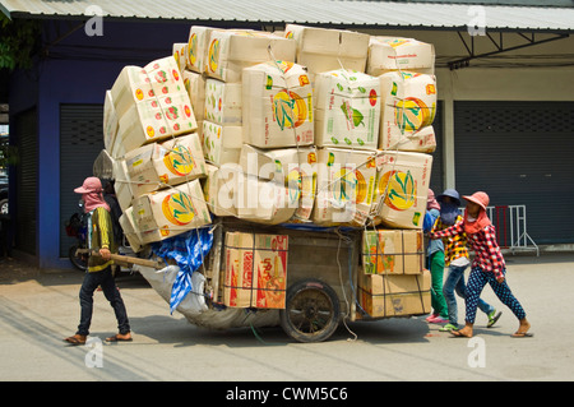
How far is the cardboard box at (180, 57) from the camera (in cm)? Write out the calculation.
Edges: (182, 42), (180, 72)
Physical size ≈ 32.4 cm
Size in pixels = √((182 − 180)² + (72 − 42)²) = 30 px
Focal length ≈ 780 px
Depth = focal length × physical size / size in pixels = 780 × 32.4 / 30 = 842.4 cm
